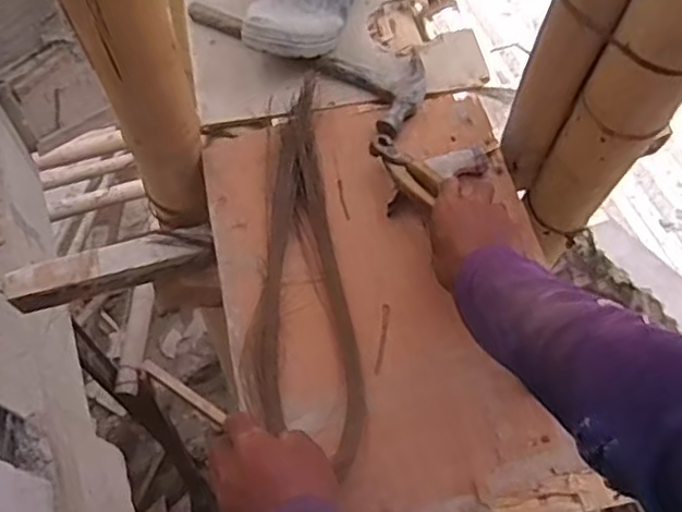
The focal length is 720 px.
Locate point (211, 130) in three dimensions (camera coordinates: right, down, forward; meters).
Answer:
(-0.150, -0.146, 0.833)

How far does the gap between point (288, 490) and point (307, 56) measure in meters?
0.49

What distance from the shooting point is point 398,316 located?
70.5cm

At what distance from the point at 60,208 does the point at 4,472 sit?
1.56 meters

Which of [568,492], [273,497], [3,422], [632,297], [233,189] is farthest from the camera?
[632,297]

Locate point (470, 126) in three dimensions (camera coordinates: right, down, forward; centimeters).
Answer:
(14.7, -14.7, 81.5)

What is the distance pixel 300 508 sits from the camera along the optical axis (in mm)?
499

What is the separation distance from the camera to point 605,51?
626 mm

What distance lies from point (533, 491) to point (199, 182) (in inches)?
18.39

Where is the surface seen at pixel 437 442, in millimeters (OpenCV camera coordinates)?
(87, 169, 647)

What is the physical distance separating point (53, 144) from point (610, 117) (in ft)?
5.65

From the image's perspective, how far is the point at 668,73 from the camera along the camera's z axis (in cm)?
59.7

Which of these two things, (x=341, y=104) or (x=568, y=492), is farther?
(x=341, y=104)

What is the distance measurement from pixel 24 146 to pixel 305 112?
138.2cm

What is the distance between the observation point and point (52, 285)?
0.83m

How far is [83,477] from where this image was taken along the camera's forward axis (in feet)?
5.26

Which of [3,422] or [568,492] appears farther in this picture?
[3,422]

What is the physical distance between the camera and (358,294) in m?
0.72

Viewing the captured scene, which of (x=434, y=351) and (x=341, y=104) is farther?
(x=341, y=104)

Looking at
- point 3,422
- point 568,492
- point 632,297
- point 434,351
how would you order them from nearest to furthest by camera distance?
point 568,492
point 434,351
point 3,422
point 632,297

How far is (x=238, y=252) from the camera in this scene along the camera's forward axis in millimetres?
745

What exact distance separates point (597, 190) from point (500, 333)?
0.31 meters

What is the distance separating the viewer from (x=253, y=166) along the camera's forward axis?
79.0cm
